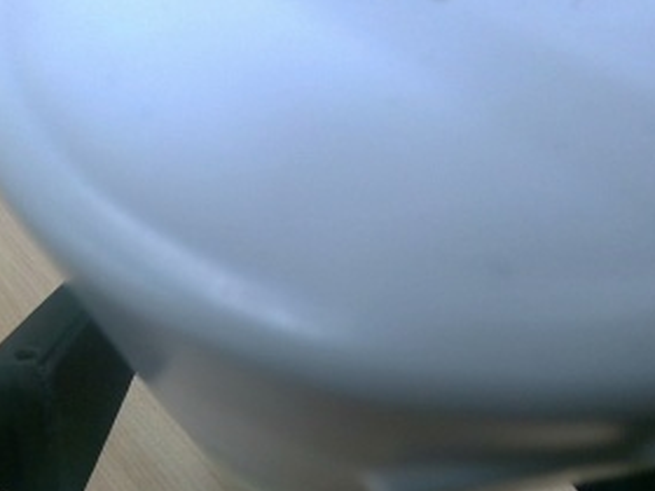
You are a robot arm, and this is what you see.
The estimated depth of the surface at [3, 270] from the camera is 13cm.
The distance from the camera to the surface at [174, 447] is 11cm.
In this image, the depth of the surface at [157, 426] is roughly 11cm.
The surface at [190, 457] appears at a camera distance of 11cm.
